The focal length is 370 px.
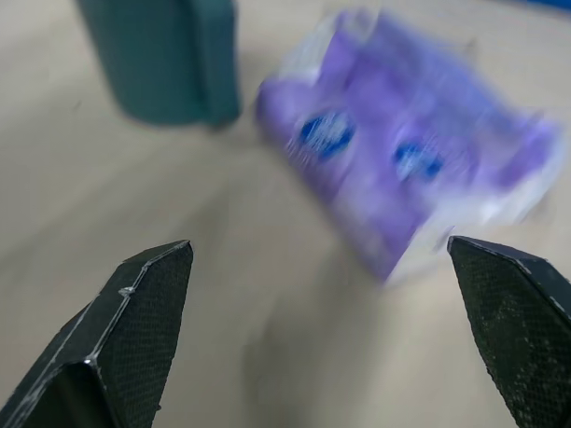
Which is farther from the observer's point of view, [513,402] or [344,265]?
[344,265]

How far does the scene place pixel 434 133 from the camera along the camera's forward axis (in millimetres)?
165

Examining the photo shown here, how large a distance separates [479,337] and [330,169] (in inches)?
3.73

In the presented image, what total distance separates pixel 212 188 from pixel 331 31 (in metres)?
0.108

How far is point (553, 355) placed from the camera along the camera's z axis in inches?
2.48

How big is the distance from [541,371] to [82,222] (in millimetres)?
167

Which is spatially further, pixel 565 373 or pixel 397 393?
pixel 397 393

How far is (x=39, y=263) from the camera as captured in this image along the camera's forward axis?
0.485 feet

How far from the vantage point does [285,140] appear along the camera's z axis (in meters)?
0.182

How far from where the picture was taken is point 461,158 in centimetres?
15.8

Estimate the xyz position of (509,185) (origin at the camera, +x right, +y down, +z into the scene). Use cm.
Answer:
(9.4, -1.2, 15.3)

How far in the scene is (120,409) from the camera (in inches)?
2.40

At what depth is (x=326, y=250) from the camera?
0.158m

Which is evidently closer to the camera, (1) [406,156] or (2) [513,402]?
(2) [513,402]

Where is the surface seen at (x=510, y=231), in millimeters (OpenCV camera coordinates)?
(101, 8, 164)

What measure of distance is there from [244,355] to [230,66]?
0.132m

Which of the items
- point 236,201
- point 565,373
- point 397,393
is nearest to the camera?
point 565,373

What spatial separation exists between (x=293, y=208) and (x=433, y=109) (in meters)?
0.080

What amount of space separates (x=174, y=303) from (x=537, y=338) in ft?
0.244

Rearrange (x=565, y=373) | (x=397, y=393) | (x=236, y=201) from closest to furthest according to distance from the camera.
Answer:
(x=565, y=373), (x=397, y=393), (x=236, y=201)

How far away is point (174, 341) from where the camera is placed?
84mm

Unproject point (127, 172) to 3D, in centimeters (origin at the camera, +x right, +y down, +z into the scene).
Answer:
(-7.7, -2.0, 17.9)

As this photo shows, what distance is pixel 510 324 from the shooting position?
0.244 ft
